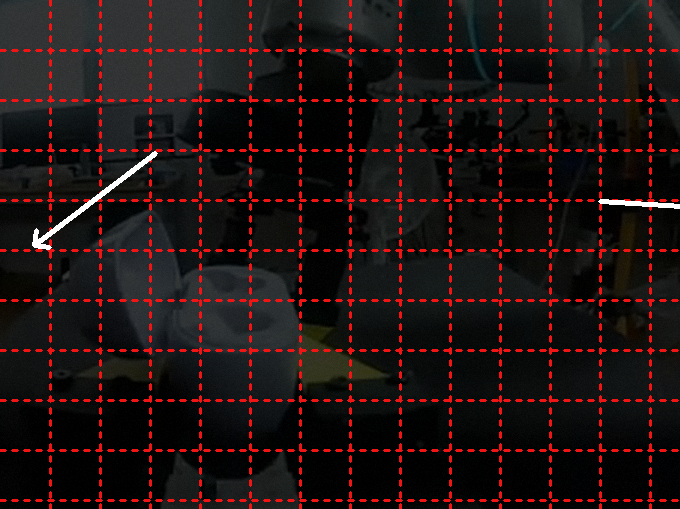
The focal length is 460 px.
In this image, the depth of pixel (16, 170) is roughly 6.8 ft.
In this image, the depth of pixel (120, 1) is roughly 7.8 ft.
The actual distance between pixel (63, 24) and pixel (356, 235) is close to 10.2 ft.
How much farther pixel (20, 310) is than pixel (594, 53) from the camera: 4.1 ft.
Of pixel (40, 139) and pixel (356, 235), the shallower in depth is pixel (356, 235).
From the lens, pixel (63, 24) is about 7.6 ft away.
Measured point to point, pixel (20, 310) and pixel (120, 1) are 6.8 ft apart.
